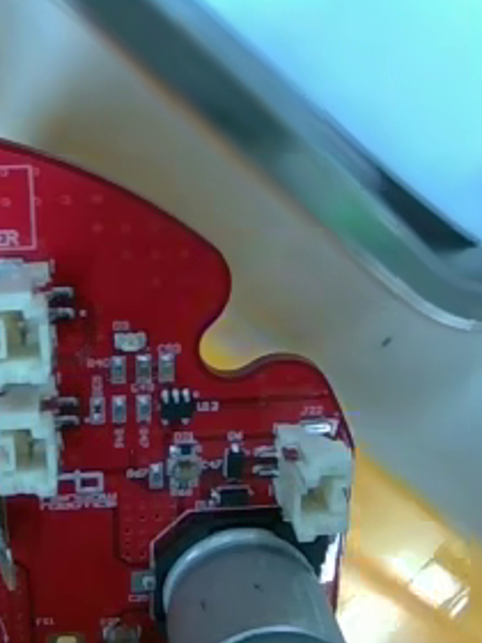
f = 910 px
Input: Camera-to-point (382, 414) range? (in centimeters)
Output: 25.5 cm
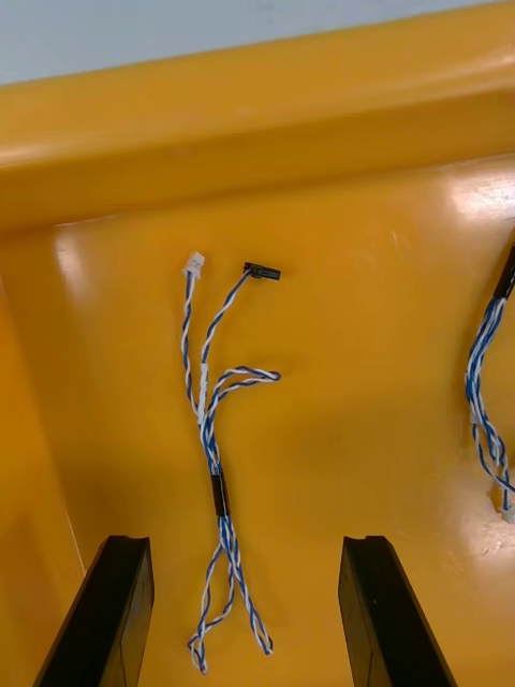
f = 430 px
Input: Camera-to-black sleeve at (220, 494) range? (in centimeters)
Output: 16.4 cm
